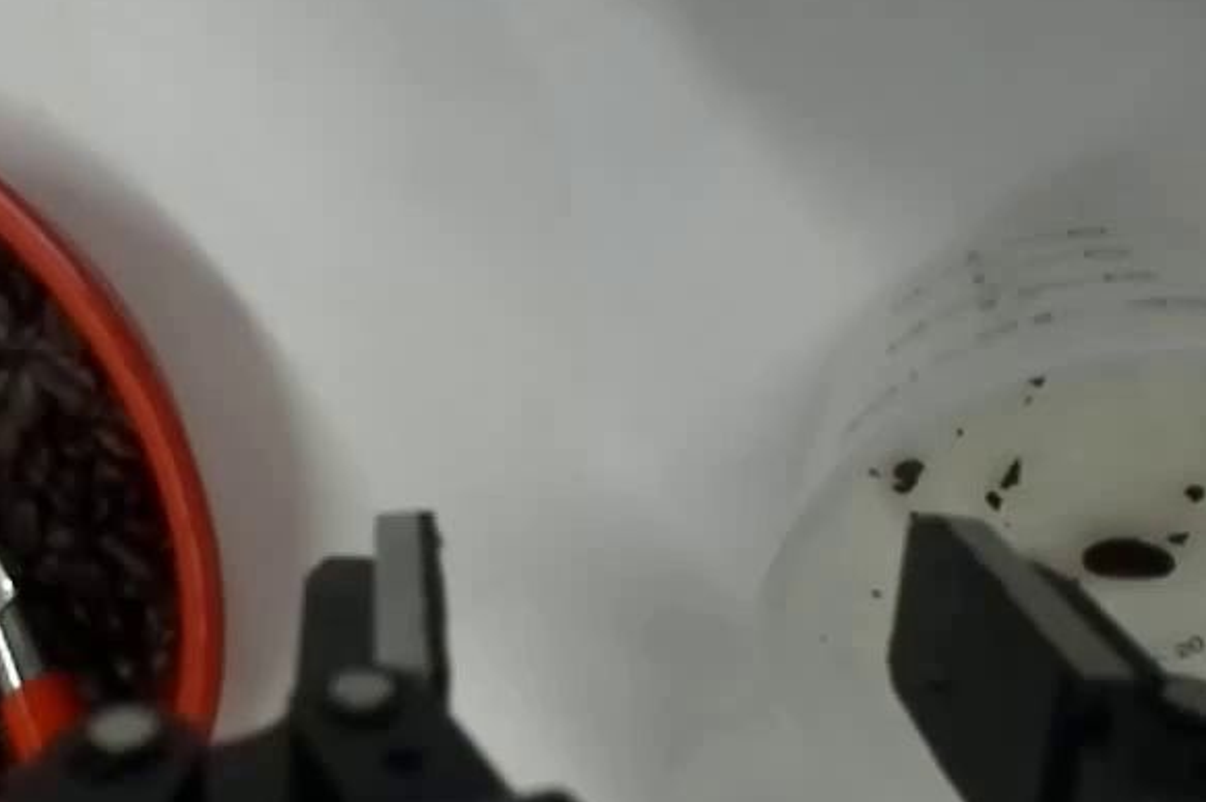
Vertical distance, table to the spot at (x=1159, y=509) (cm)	0.0
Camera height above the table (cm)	23.7
